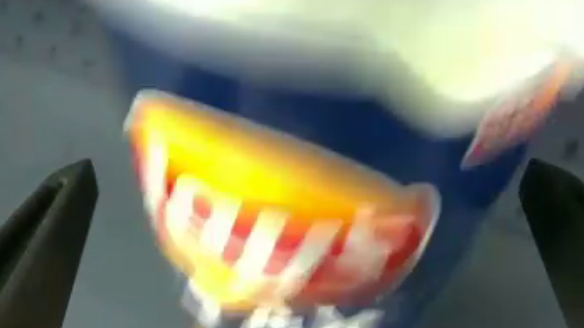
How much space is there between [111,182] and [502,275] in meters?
0.200

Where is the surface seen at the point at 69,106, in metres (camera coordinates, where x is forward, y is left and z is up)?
(0.322, 0.130, 0.033)

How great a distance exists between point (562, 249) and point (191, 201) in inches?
2.91

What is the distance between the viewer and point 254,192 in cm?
7.3

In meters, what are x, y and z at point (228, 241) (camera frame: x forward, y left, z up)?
(0.081, 0.009, -0.012)

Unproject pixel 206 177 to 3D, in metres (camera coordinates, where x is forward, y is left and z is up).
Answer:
(0.073, 0.011, -0.002)

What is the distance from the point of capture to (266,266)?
84 mm

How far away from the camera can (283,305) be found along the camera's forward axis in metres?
0.093

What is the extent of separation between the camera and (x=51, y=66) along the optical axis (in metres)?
0.340

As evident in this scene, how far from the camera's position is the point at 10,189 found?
0.918ft

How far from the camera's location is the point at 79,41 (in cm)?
32.0

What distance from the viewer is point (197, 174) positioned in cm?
7.3

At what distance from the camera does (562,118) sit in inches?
9.31

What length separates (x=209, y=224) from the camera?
0.080 metres
